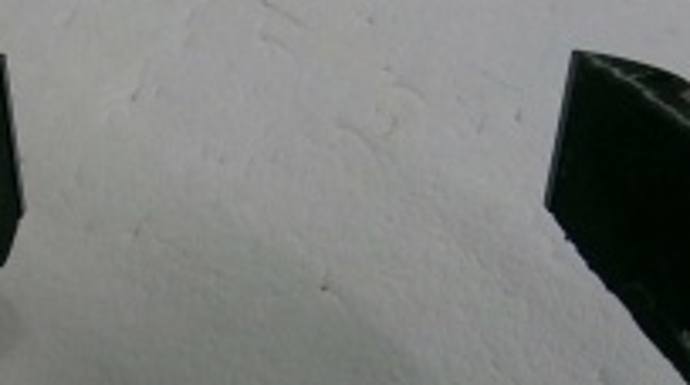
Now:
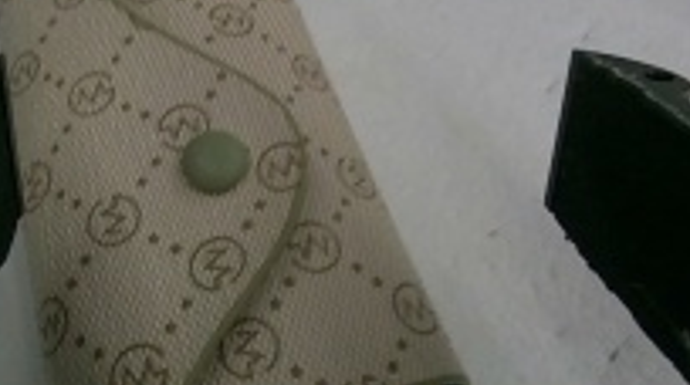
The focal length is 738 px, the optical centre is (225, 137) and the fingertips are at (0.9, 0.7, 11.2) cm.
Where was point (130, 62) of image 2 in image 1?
out of view
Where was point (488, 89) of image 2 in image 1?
[10, 35]
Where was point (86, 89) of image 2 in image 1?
out of view
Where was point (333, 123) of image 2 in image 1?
out of view
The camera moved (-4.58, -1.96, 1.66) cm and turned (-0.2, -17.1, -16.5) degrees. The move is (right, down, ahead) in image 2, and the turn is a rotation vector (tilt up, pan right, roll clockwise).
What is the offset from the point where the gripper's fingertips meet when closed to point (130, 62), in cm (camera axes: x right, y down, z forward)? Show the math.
Same point in image 1: out of view, so can't triangulate
Depth: about 12.0 cm
Right of the camera = (x - centre x) * depth / focal length = (130 - 225) * 12.0 / 738 = -1.5 cm
Down from the camera = (y - centre y) * depth / focal length = (62 - 137) * 12.0 / 738 = -1.2 cm
From the fingertips = (right, down, depth) - fingertips = (-1.5, -1.2, 12.0) - (0.9, 0.7, 11.2) = (-2.4, -1.9, 0.8) cm
Would the fingertips close on that exact spot? maybe
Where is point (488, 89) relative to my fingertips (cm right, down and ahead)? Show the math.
Same point in image 1: (10, 35)
Lens distortion: small
Corrected for the turn = (10, 35) rotated by (0.2, 17.1, 16.5) degrees = (270, 12)
Disparity in x = 270 - 488 = -218 px
Pixels from centre = 270 - 225 = 45 px
Depth = (focal length * move right - pixels from centre * move ahead) / disparity = (738 * (-4.58) - 45 * 1.66) / (-218) = (-3380.04 - 74.7) / (-218) = -3454.74 / (-218) = 15.8 cm
Right of the camera = (x - centre x) * depth / focal length = (488 - 225) * 15.8 / 738 = 5.6 cm
Down from the camera = (y - centre y) * depth / focal length = (89 - 137) * 15.8 / 738 = -1.0 cm
From the fingertips = (right, down, depth) - fingertips = (5.6, -1.0, 15.8) - (0.9, 0.7, 11.2) = (4.7, -1.7, 4.6) cm
Would the fingertips close on that exact spot? no
